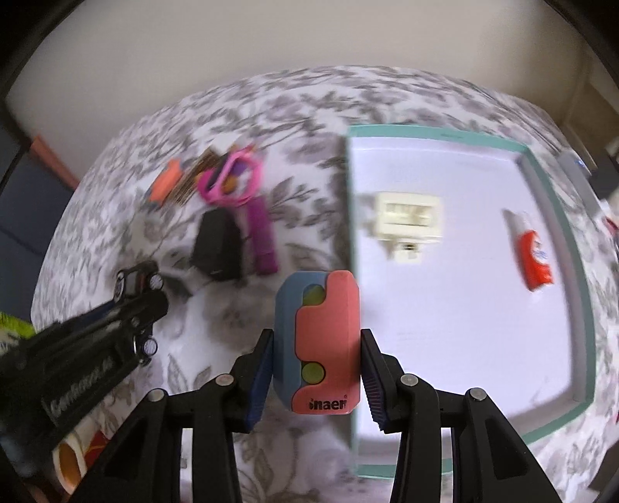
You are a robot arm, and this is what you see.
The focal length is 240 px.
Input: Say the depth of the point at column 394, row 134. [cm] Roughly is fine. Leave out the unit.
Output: 21
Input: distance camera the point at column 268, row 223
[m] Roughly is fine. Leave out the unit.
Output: 0.21
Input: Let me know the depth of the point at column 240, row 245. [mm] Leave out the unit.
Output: 206
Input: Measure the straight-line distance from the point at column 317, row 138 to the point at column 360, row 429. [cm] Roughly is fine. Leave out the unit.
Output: 29
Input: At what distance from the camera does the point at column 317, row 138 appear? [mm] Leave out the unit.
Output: 250
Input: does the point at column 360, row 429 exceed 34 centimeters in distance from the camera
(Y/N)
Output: N.
